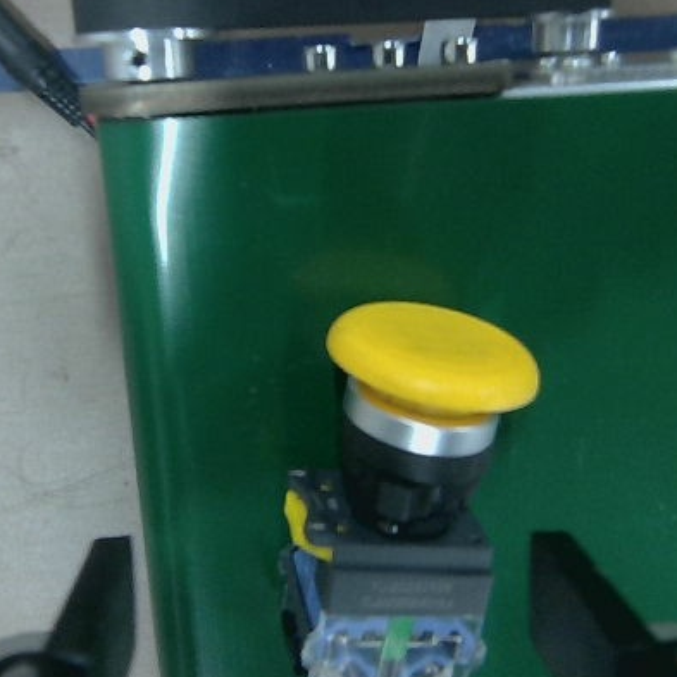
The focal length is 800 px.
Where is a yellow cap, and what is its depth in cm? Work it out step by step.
Pixel: (429, 362)
Edges: (327, 339), (538, 388)
Size in the image = sqrt((538 - 327)^2 + (388 - 339)^2) = 217 px
Real size ≈ 4.1 cm
Depth = focal length * real size / size in the image = 800 * 4.1 / 217 = 15.1 cm
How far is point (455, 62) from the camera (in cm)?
15.7
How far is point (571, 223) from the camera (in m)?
0.165
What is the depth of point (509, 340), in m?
0.160
